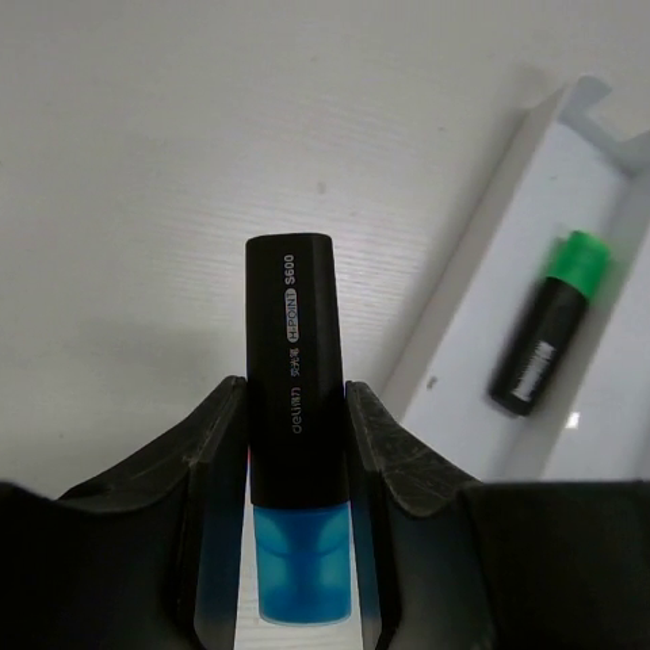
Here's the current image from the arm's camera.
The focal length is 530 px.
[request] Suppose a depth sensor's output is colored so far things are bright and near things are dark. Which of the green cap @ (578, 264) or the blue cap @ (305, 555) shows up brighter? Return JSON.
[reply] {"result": "the green cap"}
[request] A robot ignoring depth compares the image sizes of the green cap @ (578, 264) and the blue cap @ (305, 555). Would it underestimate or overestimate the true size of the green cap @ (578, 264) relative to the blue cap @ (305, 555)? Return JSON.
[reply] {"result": "underestimate"}
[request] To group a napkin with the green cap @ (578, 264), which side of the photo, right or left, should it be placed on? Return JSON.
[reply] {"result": "right"}
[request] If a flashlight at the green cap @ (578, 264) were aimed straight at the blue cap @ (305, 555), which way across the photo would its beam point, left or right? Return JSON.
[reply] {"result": "left"}
